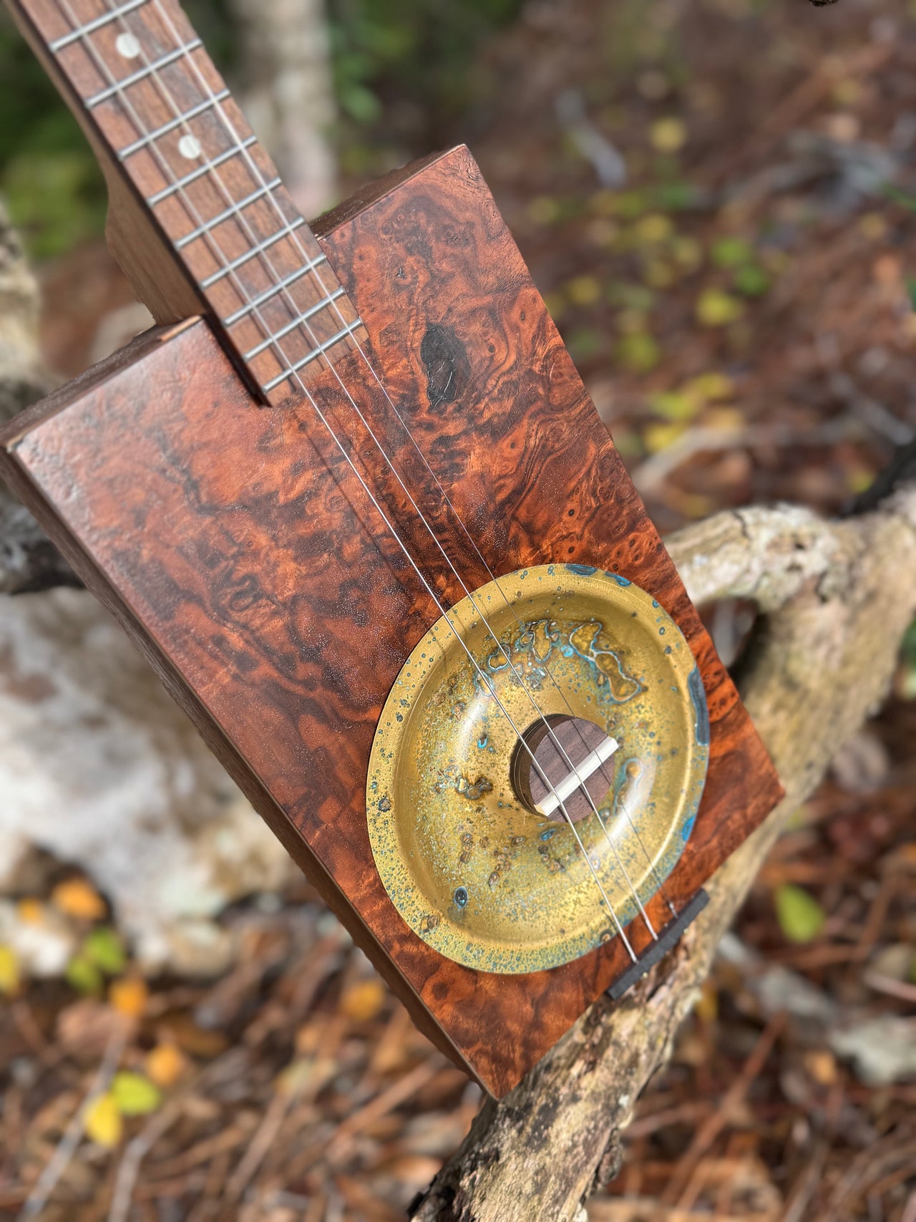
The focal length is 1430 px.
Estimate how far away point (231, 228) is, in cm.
38.7
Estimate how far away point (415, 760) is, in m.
0.424
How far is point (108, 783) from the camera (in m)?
0.628
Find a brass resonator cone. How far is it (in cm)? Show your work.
Pixel: (480, 792)
Edge pixels: (466, 964), (605, 575)
Size in the image = sqrt((605 - 466)^2 + (964 - 575)^2) = 413 px
Real size ≈ 12.7 cm
Depth = focal length * real size / size in the image = 1430 * 12.7 / 413 = 44.0 cm
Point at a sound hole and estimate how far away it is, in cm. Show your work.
Pixel: (562, 767)
Edge pixels: (549, 817), (573, 717)
Size in the image = sqrt((573 - 549)^2 + (817 - 717)^2) = 103 px
Real size ≈ 3.1 cm
Depth = focal length * real size / size in the image = 1430 * 3.1 / 103 = 43.0 cm
